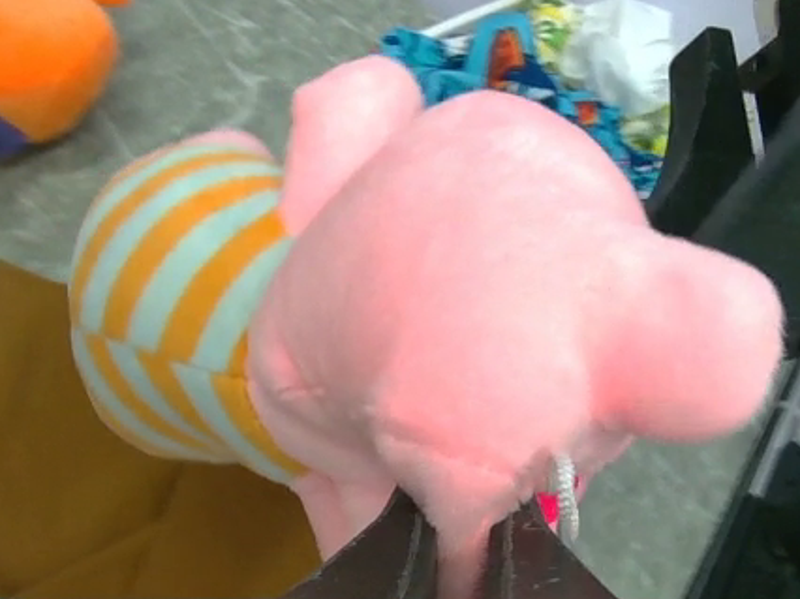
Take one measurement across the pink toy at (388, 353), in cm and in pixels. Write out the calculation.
Physical size ≈ 8.9 cm
Edge pixels: (289, 482), (568, 123)
Size in the image = sqrt((568 - 289)^2 + (482 - 123)^2) = 455 px
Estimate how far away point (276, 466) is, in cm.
15.1
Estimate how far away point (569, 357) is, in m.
0.108
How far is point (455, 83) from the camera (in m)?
0.473
